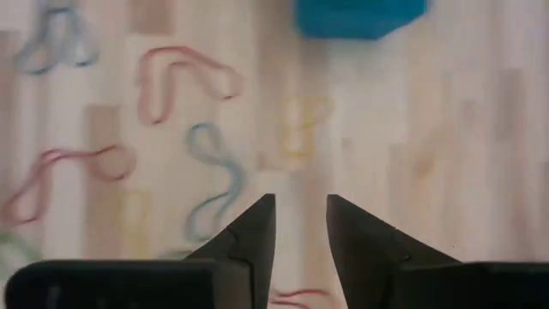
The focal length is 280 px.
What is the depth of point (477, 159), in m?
0.333
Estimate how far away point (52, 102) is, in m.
0.279
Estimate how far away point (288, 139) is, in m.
0.307
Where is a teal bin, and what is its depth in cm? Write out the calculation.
Position in the image: (328, 18)
Edges: (296, 19), (413, 19)
Apparent span = 413 - 296 = 117 px
True span ≈ 11.6 cm
Depth = focal length * true span / apparent span = 280 * 11.6 / 117 = 27.8 cm
